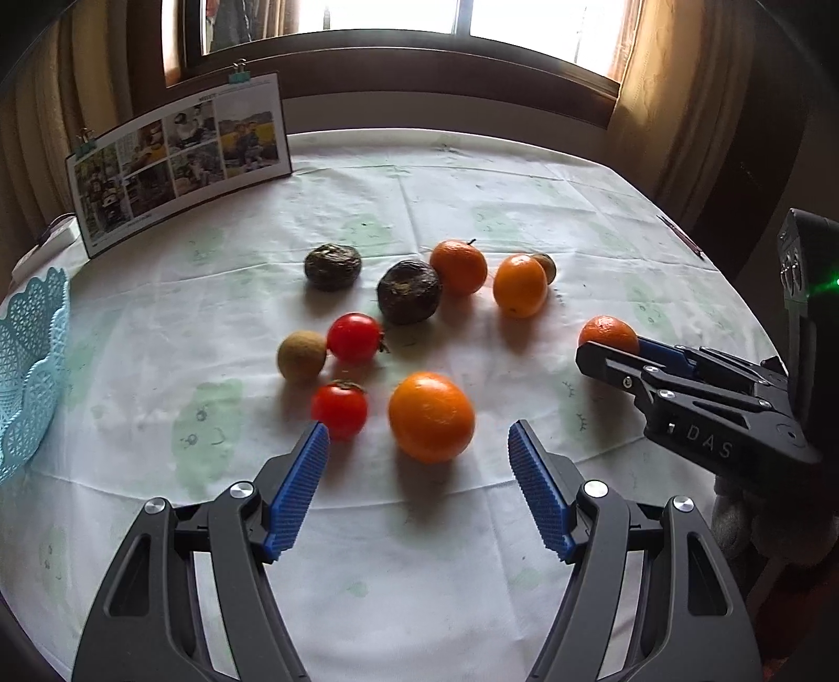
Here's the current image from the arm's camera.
If your gaze crosses the photo side to side and lands on the orange at pixel column 429, row 413 earlier than the tan fruit at pixel column 301, row 356, which edge is it heading toward, right or left?
[A] right
[B] left
Answer: [B] left
A vertical partition drawn in the image halfway between the orange at pixel column 429, row 413 and the tan fruit at pixel column 301, row 356 splits the picture in two. Which part holds the orange at pixel column 429, row 413: right or left?
[A] right
[B] left
Answer: [A] right
